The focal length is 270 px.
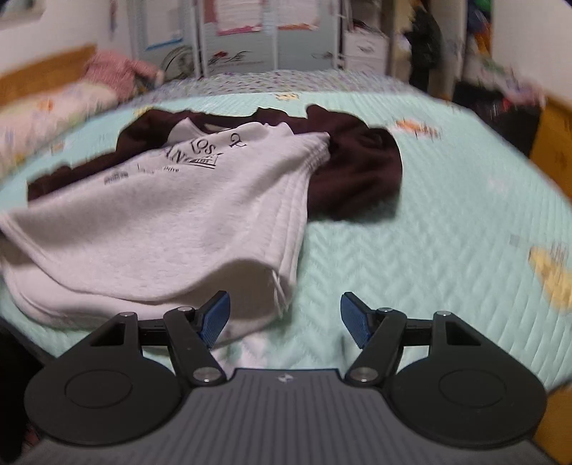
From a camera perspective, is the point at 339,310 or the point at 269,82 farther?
the point at 269,82

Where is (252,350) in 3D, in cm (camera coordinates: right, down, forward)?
(-2.3, 7.5, 16.2)

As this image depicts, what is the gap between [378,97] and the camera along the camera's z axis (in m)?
0.774

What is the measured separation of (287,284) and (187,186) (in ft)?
0.570

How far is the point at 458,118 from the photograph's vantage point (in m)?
0.620

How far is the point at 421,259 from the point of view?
22.1cm

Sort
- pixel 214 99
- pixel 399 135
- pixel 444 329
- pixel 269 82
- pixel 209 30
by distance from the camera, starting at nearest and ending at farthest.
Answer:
pixel 444 329
pixel 399 135
pixel 214 99
pixel 269 82
pixel 209 30

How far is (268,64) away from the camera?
81.18 inches

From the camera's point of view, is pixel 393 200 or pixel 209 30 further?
pixel 209 30

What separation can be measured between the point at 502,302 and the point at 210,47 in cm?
267.1

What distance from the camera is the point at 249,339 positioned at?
0.551ft

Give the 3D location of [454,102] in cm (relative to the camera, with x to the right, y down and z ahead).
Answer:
(105.4, -83.7, 130.2)

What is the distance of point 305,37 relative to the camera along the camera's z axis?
6.164ft

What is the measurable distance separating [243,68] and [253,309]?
2512mm

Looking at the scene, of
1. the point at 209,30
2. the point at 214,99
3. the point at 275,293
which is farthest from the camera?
the point at 209,30

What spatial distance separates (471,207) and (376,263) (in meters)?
0.180

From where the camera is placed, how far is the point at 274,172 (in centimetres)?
27.6

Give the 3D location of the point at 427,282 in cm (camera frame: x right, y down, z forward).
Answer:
(11.7, 3.9, 20.0)

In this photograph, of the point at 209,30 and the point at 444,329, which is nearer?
the point at 444,329

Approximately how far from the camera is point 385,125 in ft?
1.753

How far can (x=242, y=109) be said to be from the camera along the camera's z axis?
667 millimetres

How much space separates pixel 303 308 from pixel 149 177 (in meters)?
0.216

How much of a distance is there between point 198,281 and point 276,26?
2.479 metres
